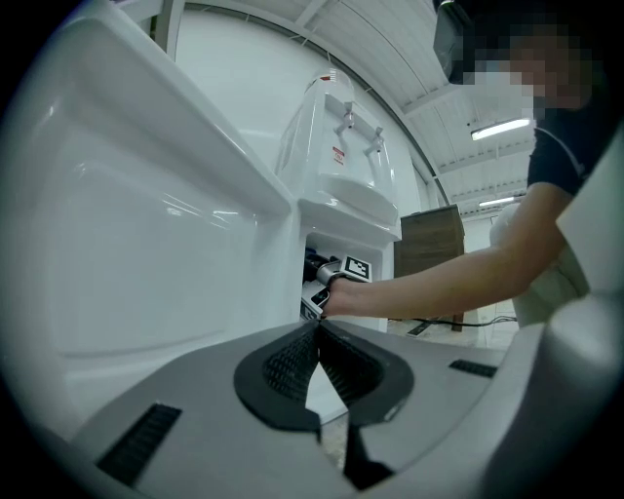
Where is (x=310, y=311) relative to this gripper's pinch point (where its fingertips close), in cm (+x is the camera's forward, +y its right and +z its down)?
(12.2, -1.4, 5.1)

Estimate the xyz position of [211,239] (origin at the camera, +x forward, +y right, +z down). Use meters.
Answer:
(0.115, -0.091, -0.008)

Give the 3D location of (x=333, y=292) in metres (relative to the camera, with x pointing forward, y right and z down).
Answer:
(0.259, 0.036, 0.080)

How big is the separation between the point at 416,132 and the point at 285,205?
3.275m

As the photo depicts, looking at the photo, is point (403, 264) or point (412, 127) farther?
point (412, 127)

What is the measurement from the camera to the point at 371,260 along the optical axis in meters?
0.374

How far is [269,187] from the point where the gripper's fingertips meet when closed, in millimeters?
131

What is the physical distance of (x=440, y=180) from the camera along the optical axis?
2832 mm

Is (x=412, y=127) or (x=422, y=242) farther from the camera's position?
(x=412, y=127)

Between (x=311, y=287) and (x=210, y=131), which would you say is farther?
(x=311, y=287)

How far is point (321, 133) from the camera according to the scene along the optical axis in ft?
0.806

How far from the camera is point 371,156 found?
1.244 feet

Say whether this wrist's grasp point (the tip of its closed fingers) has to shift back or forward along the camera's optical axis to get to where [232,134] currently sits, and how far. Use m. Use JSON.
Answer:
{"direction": "back", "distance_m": 0.029}

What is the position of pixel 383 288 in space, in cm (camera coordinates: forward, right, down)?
(22.0, 11.2, 6.5)

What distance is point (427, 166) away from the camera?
101.53 inches

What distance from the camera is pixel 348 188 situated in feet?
0.740

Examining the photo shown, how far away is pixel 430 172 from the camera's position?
2.727 metres

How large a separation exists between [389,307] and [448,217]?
3.108ft

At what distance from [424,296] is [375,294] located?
0.245 feet

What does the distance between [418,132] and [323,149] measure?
122.92 inches

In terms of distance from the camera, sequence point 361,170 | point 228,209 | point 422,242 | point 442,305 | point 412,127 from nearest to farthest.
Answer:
point 228,209 → point 442,305 → point 361,170 → point 422,242 → point 412,127

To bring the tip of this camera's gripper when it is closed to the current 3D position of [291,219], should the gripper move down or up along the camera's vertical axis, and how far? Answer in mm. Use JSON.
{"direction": "up", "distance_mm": 91}

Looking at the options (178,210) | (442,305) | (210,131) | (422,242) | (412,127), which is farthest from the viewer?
(412,127)

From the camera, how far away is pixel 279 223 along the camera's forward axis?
0.599 ft

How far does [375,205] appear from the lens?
0.855 ft

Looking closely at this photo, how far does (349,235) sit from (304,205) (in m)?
0.127

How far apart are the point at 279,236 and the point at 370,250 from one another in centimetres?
25.5
